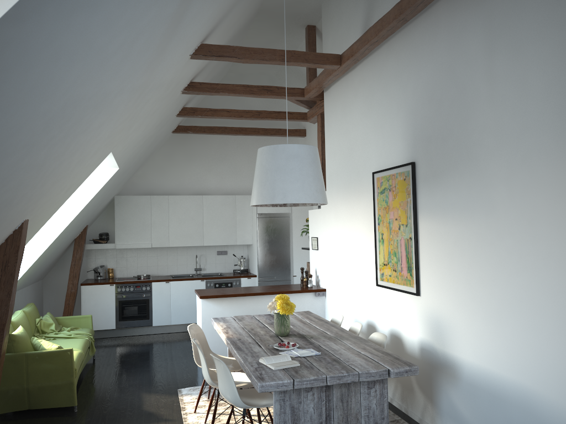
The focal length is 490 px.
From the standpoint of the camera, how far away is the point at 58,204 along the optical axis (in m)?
4.78

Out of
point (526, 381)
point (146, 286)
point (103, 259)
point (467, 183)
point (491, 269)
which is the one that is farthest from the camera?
point (103, 259)

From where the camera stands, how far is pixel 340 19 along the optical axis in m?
5.96

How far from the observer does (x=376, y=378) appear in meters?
3.28

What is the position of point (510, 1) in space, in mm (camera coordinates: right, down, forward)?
(1479, -1371, 3187)

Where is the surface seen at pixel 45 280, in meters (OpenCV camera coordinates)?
(-4.11, 1.19, 8.48)

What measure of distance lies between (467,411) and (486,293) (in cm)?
95

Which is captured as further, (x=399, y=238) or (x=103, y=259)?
(x=103, y=259)

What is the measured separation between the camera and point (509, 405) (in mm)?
3245

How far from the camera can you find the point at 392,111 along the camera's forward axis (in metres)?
4.73

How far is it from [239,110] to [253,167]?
6.51 feet

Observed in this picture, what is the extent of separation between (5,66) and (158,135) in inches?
225

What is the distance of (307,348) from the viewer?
12.8ft

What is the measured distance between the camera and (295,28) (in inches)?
293

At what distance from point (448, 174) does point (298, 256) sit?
5281 millimetres

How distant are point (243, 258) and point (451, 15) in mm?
6294

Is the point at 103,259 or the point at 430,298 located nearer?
the point at 430,298

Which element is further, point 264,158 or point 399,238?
point 399,238

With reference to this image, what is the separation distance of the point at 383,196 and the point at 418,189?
1.94 ft

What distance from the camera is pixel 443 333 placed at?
3960 millimetres

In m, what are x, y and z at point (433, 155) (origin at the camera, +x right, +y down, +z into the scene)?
(1.25, -0.47, 4.07)

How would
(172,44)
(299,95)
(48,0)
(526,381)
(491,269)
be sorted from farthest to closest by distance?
(299,95) → (172,44) → (491,269) → (526,381) → (48,0)

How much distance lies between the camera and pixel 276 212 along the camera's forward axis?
29.0 feet
